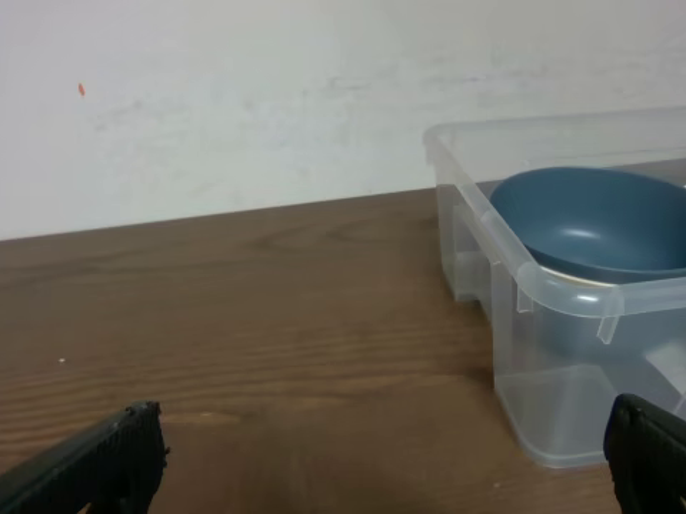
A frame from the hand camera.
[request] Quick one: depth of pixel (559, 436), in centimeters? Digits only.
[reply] 24.2
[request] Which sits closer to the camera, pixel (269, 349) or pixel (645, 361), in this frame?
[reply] pixel (645, 361)
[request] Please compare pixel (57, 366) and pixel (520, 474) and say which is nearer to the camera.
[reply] pixel (520, 474)
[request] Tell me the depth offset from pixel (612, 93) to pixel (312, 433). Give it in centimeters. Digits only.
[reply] -29.3
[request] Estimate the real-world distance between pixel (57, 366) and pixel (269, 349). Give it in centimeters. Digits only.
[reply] 16.9
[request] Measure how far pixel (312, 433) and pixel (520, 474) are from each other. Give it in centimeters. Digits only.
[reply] 13.0
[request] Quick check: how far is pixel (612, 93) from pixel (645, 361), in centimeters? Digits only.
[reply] 51.9
